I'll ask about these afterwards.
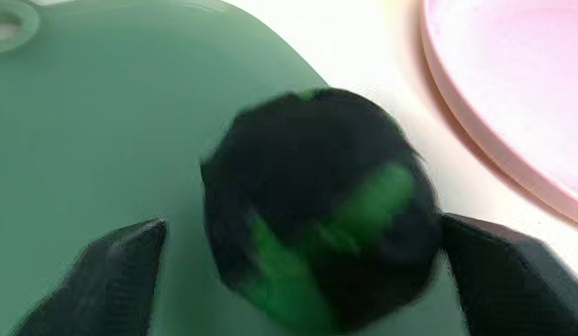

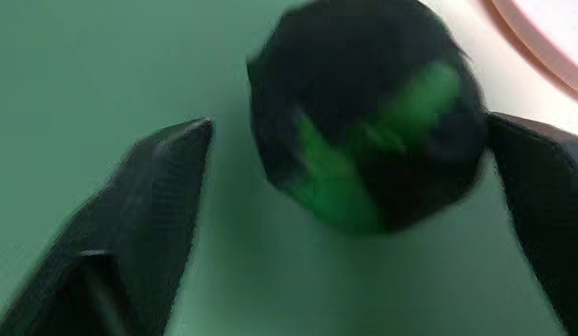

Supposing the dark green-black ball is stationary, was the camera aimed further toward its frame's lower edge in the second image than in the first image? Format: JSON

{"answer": "yes"}

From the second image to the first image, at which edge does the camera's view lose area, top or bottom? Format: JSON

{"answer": "bottom"}

